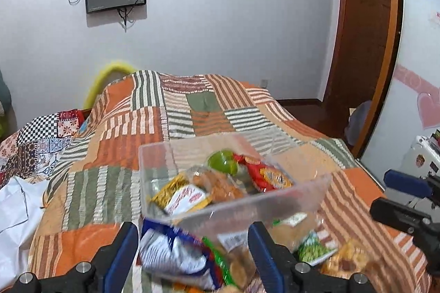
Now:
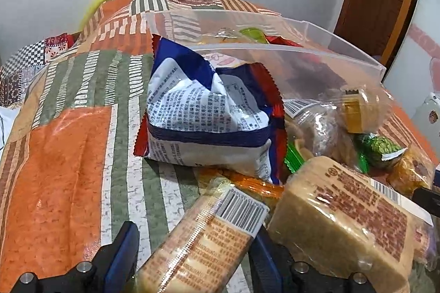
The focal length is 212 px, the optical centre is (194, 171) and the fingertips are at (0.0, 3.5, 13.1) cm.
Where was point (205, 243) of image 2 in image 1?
out of view
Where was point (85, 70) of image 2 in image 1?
[98, 188]
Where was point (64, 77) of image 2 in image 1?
[82, 190]
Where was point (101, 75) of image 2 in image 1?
[110, 198]
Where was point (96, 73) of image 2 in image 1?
[106, 194]
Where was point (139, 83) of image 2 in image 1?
[137, 207]
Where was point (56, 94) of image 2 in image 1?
[78, 207]
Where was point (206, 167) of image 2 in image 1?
[175, 282]
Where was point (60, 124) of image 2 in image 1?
[84, 235]
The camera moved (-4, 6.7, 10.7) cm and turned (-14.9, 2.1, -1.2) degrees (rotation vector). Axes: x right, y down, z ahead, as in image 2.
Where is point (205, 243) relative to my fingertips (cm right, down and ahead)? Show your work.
Match in image 1: out of view, so can't triangulate
Estimated depth ≈ 8.8 cm
Right of the camera = (x - centre x) × depth / focal length = (205 - 194) × 8.8 / 212 = 0.5 cm
Down from the camera = (y - centre y) × depth / focal length = (243 - 171) × 8.8 / 212 = 3.0 cm
Offset = (right, down, depth) - fingertips = (0.5, 3.0, 8.8) - (0.0, 3.5, 13.1) = (0.5, -0.5, -4.3) cm
If I closed now, would that point be between the fingertips? maybe
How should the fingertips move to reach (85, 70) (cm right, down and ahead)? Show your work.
Match in image 1: (98, 188)
Lens distortion: too large to triangulate
Estimated depth ≈ 22.3 cm
Right of the camera ≈ -14.0 cm
Down from the camera ≈ -12.9 cm
Offset = (right, down, depth) - fingertips = (-14.0, -12.9, 22.3) - (0.0, 3.5, 13.1) = (-14.0, -16.4, 9.2) cm
If I closed now, would that point be between the fingertips? no
